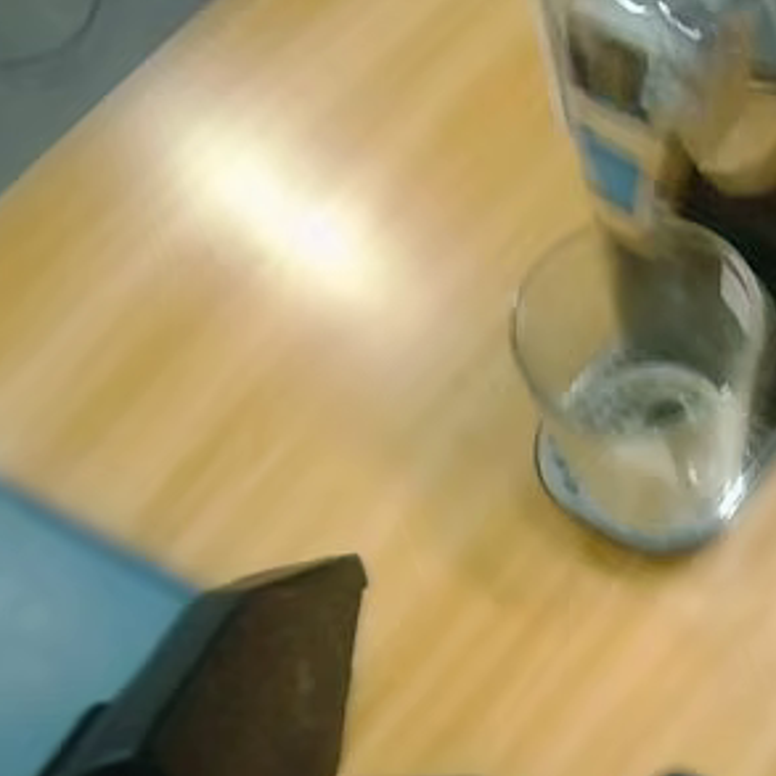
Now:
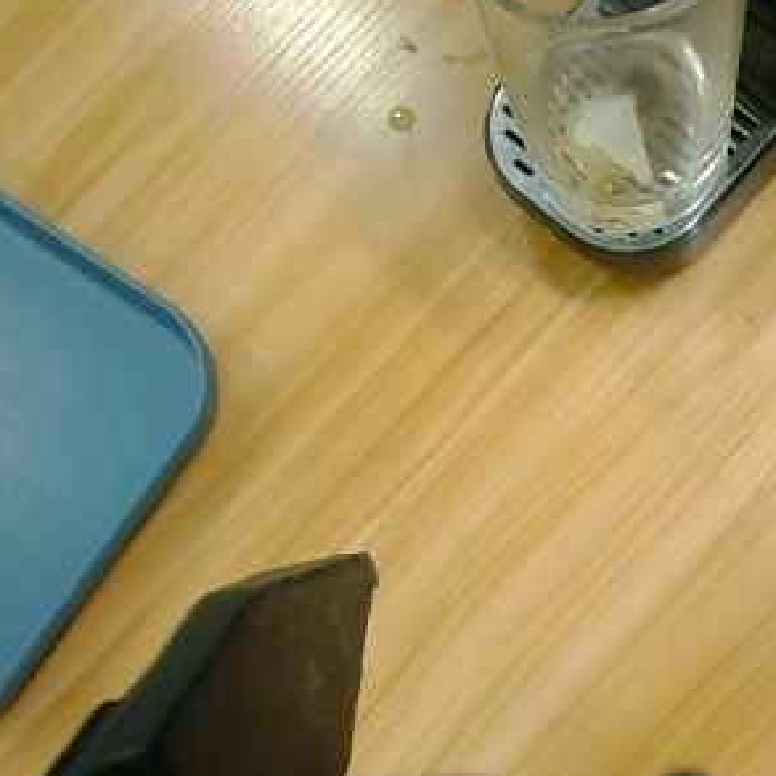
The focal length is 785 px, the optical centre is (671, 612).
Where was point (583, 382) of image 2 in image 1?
[632, 654]
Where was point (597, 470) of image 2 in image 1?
[651, 733]
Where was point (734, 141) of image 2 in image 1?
[748, 449]
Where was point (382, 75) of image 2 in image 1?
[438, 406]
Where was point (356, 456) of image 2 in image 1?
[433, 741]
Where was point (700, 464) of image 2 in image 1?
[744, 720]
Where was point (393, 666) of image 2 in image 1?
out of view
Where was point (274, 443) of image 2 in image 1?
[359, 736]
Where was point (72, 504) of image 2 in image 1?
out of view
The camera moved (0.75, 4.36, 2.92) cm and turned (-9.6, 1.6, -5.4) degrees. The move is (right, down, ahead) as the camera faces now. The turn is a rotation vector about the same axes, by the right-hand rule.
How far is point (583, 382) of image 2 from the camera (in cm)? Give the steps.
Same point in image 1: (632, 654)
Lens distortion: small
With the camera's turn undone = (632, 654) rotated by (9.6, -1.6, 5.4) degrees = (612, 517)
Shift in y = 517 - 382 = 135 px
Pixels from centre = 517 - 612 = -95 px
Depth = (focal length * move down - pixels from centre * move ahead) / shift = (785 * 4.36 - (-95) * 2.92) / 135 = (3422.6 - (-277.4)) / 135 = 3700 / 135 = 27.4 cm
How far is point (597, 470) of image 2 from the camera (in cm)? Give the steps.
Same point in image 1: (651, 733)
Lens distortion: small
With the camera's turn undone = (651, 733) rotated by (9.6, -1.6, 5.4) degrees = (624, 597)
Shift in y = 597 - 470 = 127 px
Pixels from centre = 597 - 612 = -15 px
Depth = (focal length * move down - pixels from centre * move ahead) / shift = (785 * 4.36 - (-15) * 2.92) / 127 = (3422.6 - (-43.8)) / 127 = 3466.4 / 127 = 27.3 cm
